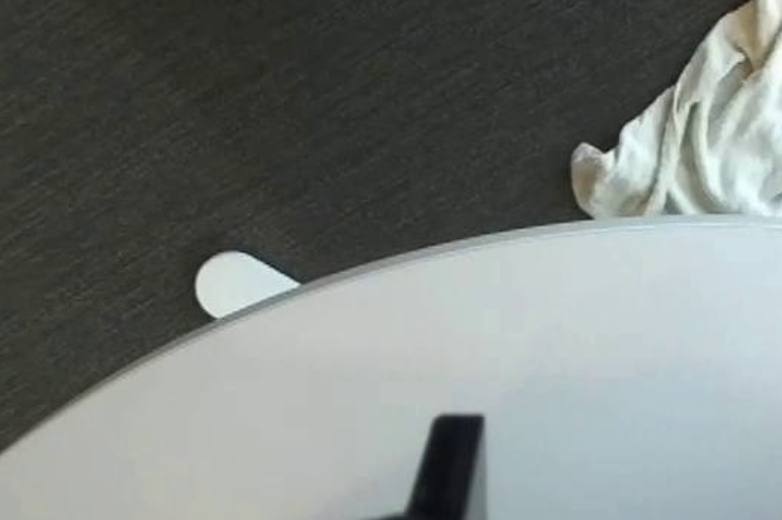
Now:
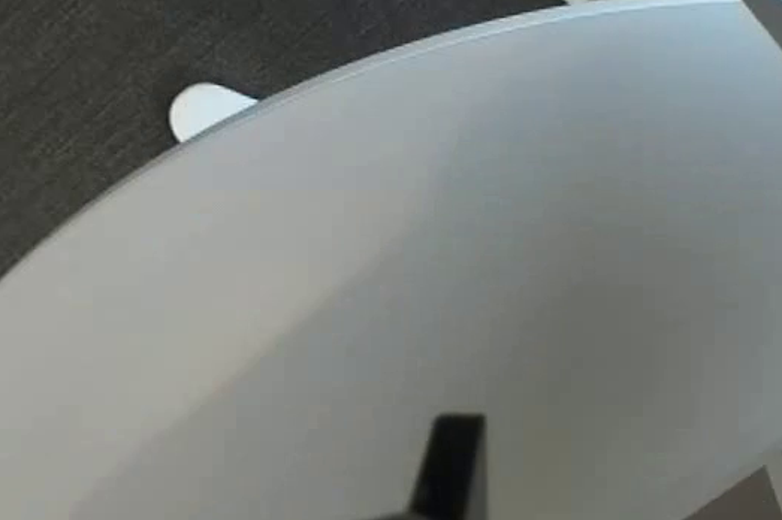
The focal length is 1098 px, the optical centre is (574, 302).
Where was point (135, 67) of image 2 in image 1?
[172, 227]
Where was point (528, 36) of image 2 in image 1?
[641, 241]
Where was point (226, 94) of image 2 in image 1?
[255, 265]
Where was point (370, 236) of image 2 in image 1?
[451, 411]
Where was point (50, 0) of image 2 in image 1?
[105, 153]
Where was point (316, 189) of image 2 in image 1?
[409, 357]
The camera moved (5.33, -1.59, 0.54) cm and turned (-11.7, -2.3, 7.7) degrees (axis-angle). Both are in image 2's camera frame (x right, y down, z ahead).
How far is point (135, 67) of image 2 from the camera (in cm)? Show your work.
Same point in image 1: (172, 227)
Lens distortion: small
Without the rotation = (172, 227) rotated by (11.7, 2.3, -7.7) degrees = (188, 52)
Parallax in x = 188 - 135 = 53 px
Pixels from centre = 188 - 574 = -386 px
Depth = (focal length * move right - pixels from centre * move ahead) / parallax = (1098 * 5.33 - (-386) * 0.54) / 53 = (5852.34 - (-208.44)) / 53 = 6060.78 / 53 = 114.4 cm
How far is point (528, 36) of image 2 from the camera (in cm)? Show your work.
Same point in image 1: (641, 241)
Lens distortion: small
Without the rotation = (641, 241) rotated by (11.7, 2.3, -7.7) degrees = (664, -2)
Parallax in x = 664 - 528 = 136 px
Pixels from centre = 664 - 574 = 90 px
Depth = (focal length * move right - pixels from centre * move ahead) / parallax = (1098 * 5.33 - 90 * 0.54) / 136 = (5852.34 - 48.6) / 136 = 5803.74 / 136 = 42.7 cm
